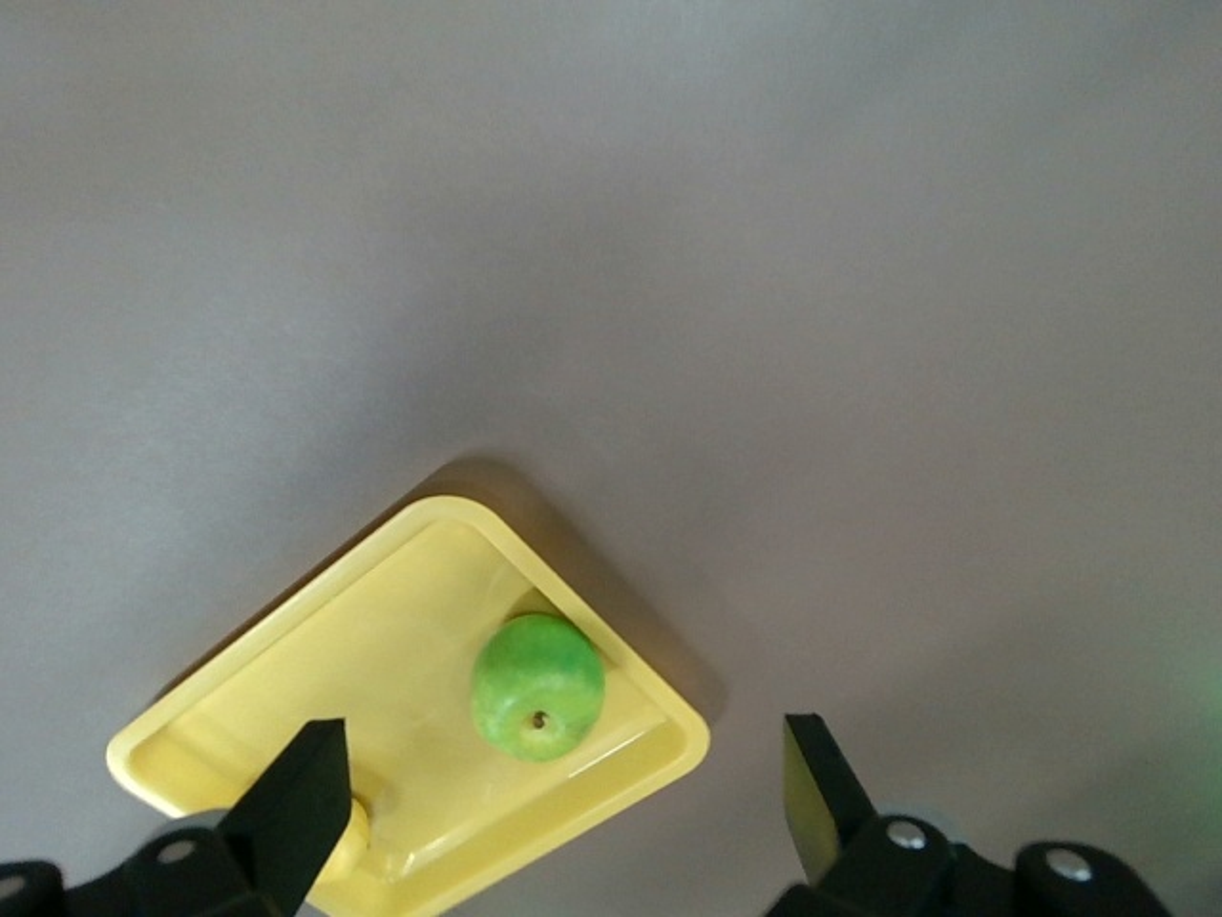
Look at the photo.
Is the apple more than 10 cm in width? Answer yes or no. No
distance from camera to the apple? Answer in a sentence. The apple lies at roughly 41.2 cm from the camera.
